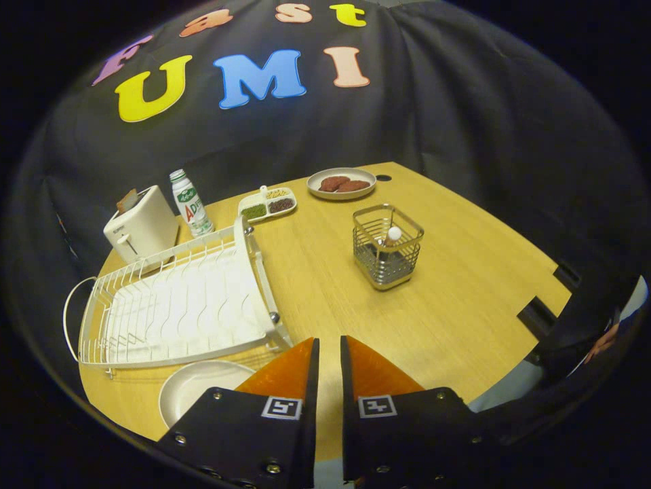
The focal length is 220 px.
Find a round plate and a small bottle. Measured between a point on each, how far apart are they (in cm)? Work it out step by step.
Round plate: pixel (355, 174), depth ≈ 66.4 cm
Small bottle: pixel (186, 197), depth ≈ 38.8 cm
Gap across the image ≈ 41.5 cm
Depth gap = 66.4 − 38.8 = 27.6 cm
Total distance = √(gap across the image² + depth gap²) = √(41.5² + 27.6²) = 49.8 cm
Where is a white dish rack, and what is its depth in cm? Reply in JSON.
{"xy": [186, 313], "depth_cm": 29.9}
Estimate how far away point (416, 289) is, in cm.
31.9
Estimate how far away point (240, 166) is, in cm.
72.3
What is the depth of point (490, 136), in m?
0.587
